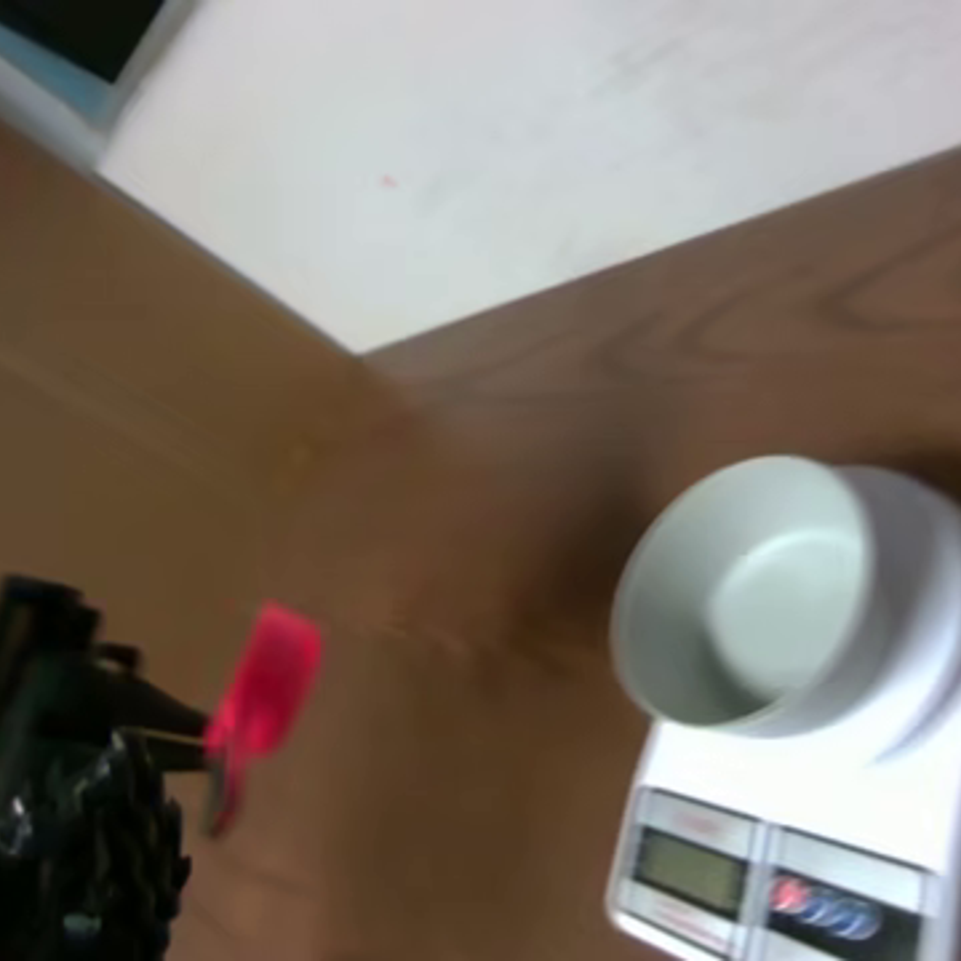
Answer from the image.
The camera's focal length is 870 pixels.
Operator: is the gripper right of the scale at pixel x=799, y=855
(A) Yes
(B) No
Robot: (B)
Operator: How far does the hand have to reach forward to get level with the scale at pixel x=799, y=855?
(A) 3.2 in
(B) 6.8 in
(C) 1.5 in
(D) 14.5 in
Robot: (B)
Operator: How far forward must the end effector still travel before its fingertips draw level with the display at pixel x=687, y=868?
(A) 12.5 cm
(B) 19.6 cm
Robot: (B)
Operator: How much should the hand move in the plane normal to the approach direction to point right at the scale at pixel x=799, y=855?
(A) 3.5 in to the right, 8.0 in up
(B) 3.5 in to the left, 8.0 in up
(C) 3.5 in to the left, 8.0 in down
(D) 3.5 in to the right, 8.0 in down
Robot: (D)
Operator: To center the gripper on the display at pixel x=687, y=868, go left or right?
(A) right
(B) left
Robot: (A)
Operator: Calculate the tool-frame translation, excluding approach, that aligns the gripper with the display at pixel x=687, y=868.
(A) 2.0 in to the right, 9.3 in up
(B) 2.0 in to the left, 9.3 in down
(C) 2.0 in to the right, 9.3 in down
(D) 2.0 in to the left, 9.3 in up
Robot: (C)
